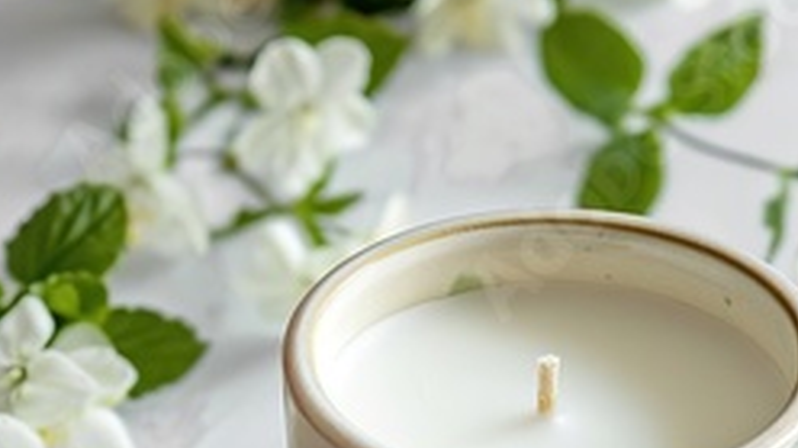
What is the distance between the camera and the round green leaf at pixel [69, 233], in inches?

approximately 27 inches

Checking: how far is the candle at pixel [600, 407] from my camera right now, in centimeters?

approximately 59 centimeters

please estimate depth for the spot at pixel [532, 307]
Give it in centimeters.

approximately 61 centimeters

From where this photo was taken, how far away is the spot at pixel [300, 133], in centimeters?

approximately 75 centimeters

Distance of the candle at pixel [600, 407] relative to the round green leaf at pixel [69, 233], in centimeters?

approximately 13 centimeters

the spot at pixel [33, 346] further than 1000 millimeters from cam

no

